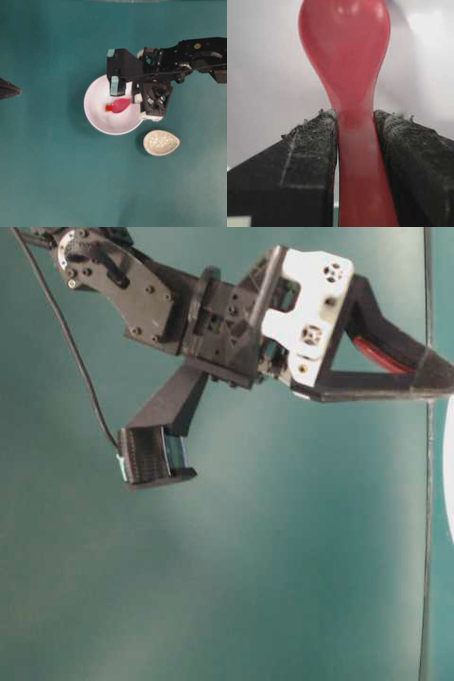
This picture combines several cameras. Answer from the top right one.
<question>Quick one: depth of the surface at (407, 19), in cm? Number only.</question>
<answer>22.8</answer>
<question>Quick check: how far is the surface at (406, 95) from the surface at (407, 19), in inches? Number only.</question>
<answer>1.4</answer>
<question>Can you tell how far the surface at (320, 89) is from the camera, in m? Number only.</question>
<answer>0.231</answer>
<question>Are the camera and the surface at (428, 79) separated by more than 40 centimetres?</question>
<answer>no</answer>
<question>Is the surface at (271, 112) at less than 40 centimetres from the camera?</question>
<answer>yes</answer>
